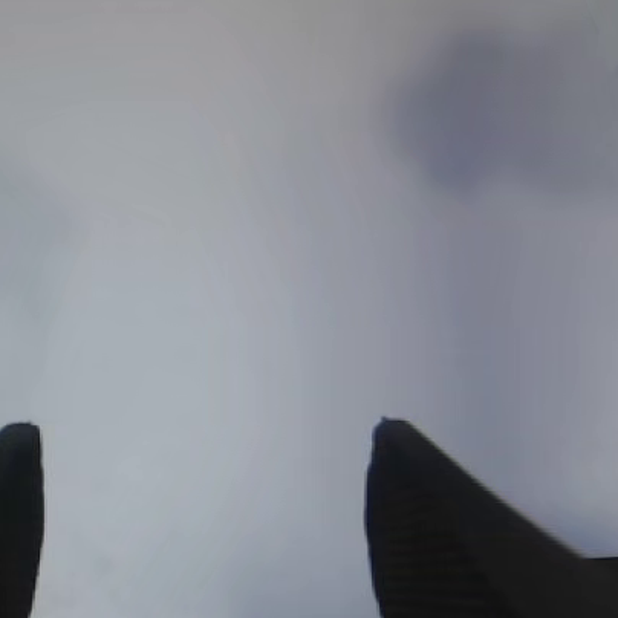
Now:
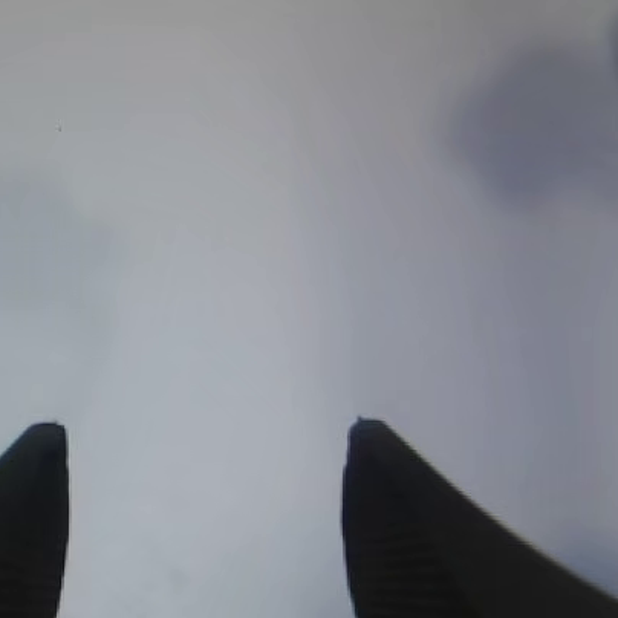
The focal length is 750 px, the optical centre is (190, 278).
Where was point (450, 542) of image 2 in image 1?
on the gripper
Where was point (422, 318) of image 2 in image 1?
[344, 300]
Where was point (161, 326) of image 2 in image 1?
[83, 310]
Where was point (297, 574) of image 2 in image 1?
[221, 556]
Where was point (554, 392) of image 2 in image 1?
[469, 371]
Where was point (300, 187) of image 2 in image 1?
[224, 168]
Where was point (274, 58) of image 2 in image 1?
[197, 36]
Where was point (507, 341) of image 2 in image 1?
[425, 322]
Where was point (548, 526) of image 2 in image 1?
hidden
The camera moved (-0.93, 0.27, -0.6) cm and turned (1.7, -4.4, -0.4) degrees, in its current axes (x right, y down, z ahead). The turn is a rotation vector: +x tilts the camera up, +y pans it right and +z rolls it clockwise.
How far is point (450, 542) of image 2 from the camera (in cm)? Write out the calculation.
In image 1: it moves with the camera, so can't triangulate
Estimated depth ≈ 8.3 cm
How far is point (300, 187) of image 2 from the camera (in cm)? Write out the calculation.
In image 1: (224, 168)
Lens distortion: small
Without the rotation = (224, 168) rotated by (-1.7, 4.4, 0.4) degrees = (282, 190)
Disparity in x = 282 − 300 = -18 px
Pixels from centre = 282 − 190 = 92 px
Depth = (focal length × move right − pixels from centre × move ahead) / disparity = (750 × (-0.93) − 92 × (-0.6)) / (-18) = (-697.5 − (-55.2)) / (-18) = -642.3 / (-18) = 35.7 cm
